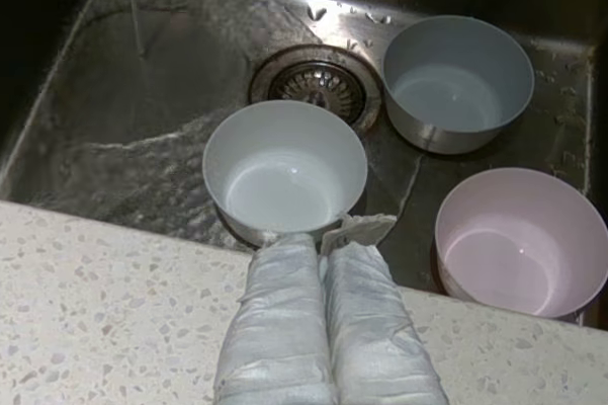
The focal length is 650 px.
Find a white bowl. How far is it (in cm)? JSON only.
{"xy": [284, 169], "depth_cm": 53.5}
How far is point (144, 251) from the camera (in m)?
0.238
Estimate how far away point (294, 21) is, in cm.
61.1
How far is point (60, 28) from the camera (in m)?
0.596
